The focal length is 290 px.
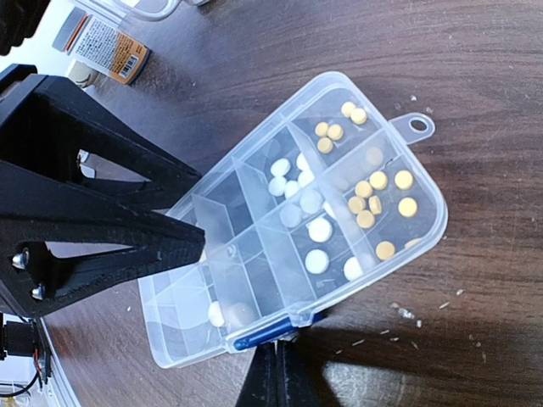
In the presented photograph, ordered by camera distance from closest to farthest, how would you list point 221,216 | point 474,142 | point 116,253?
1. point 474,142
2. point 116,253
3. point 221,216

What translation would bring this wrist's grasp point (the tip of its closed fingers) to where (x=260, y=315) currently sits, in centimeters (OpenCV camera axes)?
(-0.7, -1.5, 0.2)

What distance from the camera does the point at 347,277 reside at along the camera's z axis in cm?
8.3

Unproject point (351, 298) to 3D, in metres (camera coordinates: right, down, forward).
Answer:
(0.024, 0.031, 0.087)

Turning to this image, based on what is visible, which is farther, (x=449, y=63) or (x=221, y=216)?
(x=221, y=216)

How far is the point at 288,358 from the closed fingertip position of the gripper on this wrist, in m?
0.015

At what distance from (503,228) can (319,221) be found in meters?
0.058

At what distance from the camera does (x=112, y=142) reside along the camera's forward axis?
9.1cm

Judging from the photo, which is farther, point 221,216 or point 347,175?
point 221,216

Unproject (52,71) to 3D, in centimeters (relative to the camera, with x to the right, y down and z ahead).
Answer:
(-54.8, -31.8, 50.7)

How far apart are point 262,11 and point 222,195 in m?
0.134

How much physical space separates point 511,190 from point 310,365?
0.086 m

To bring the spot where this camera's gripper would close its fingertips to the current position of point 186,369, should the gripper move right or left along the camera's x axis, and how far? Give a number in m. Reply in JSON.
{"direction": "left", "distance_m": 0.046}

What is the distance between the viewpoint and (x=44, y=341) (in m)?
0.312

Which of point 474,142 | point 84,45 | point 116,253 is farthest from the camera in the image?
point 84,45

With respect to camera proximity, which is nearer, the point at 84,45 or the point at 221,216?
the point at 221,216

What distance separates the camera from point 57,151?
0.287ft

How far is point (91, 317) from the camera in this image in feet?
0.683

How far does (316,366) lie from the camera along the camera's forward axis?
0.087m

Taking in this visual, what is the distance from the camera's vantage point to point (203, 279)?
11.6 cm

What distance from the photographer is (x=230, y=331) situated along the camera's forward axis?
0.093m

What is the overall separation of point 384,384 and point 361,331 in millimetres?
19

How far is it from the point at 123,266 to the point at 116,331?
0.124m

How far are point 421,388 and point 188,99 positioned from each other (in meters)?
0.201

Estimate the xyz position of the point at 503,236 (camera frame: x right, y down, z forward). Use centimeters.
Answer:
(6.4, 1.0, 6.3)

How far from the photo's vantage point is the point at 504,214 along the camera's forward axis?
0.211 ft

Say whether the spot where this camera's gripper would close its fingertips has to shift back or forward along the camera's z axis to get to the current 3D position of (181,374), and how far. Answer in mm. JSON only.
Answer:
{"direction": "forward", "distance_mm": 32}
